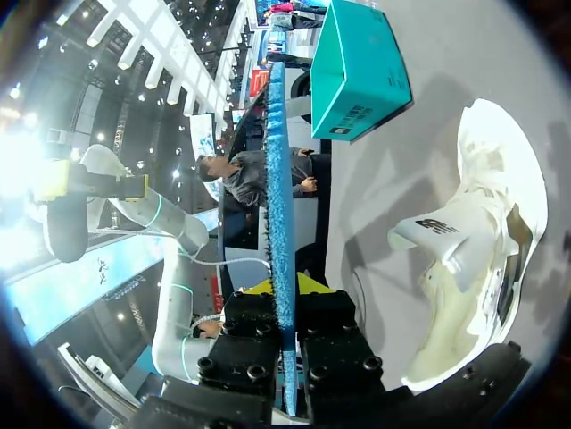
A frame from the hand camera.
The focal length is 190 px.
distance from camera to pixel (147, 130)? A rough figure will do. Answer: Approx. 409 cm.
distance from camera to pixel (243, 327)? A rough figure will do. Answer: Approx. 7 cm.
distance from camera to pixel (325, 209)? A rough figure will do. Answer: Approx. 254 cm.
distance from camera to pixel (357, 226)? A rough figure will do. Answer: Approx. 56 cm.
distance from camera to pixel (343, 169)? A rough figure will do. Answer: Approx. 70 cm.
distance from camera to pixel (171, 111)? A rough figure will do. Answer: Approx. 487 cm.
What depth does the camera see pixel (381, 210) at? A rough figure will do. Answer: Approx. 42 cm.
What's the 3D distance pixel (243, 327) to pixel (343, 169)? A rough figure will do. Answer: Approx. 70 cm.
